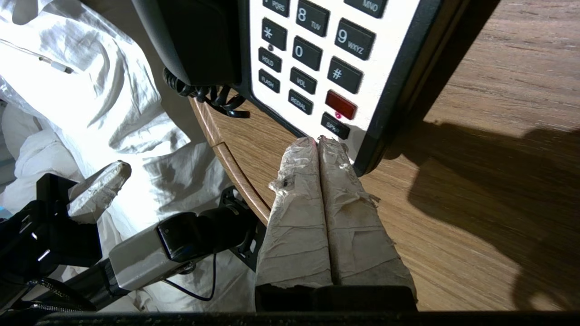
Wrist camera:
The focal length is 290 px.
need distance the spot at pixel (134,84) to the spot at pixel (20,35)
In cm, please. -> Approx. 15.6 cm
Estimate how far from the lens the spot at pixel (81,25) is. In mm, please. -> Approx. 419 mm
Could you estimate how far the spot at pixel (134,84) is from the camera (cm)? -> Approx. 50.1 cm
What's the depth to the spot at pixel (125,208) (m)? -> Approx. 0.708 m
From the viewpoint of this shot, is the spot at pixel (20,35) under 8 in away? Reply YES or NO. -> NO
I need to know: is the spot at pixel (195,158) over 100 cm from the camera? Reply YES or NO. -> NO
